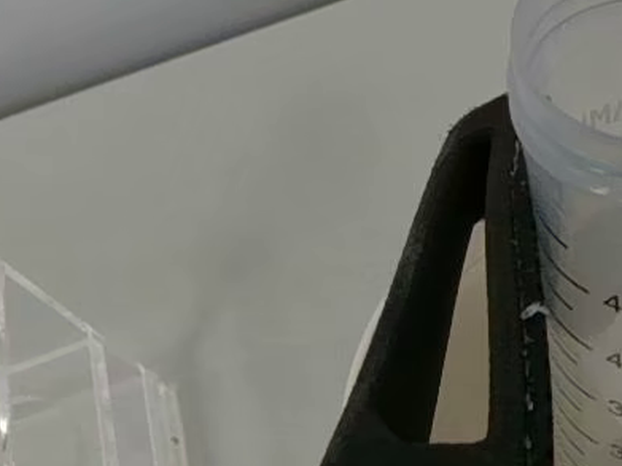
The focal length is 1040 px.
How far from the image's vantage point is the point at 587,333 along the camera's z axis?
11.4cm

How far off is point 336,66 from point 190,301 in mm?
76

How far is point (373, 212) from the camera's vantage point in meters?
0.271

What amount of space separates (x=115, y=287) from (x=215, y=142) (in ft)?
0.152

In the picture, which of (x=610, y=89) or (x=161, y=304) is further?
(x=161, y=304)

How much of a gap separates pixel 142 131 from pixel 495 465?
0.785 feet

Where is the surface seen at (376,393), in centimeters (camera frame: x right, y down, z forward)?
(0.6, 1.3, 8.9)

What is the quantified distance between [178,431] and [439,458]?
182mm

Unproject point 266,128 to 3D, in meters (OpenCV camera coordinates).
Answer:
(-0.011, -0.029, 0.294)

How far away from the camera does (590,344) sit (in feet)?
0.377

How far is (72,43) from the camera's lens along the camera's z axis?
12.78 inches

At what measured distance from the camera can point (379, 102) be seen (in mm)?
287

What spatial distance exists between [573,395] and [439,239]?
0.031 metres

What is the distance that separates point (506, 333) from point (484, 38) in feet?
0.672

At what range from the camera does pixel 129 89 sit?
31.8 cm

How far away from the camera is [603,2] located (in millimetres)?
117

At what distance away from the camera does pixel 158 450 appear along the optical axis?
0.816ft

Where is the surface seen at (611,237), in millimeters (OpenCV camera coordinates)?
(31, 1, 104)

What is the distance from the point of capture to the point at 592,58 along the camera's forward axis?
0.119 metres
